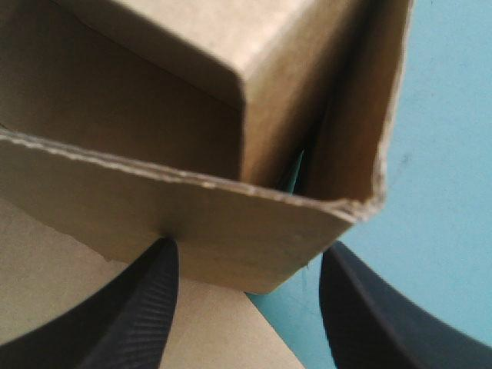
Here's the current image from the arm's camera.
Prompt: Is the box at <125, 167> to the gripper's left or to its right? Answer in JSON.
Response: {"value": "left"}

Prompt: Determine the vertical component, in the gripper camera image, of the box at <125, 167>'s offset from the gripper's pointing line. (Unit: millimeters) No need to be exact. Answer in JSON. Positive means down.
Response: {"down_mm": -46}

